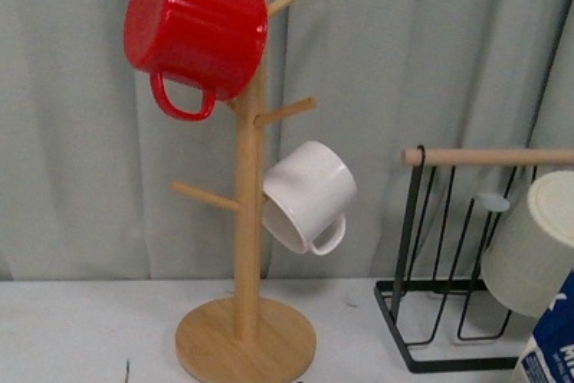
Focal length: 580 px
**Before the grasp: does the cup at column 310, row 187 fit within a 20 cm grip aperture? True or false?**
true

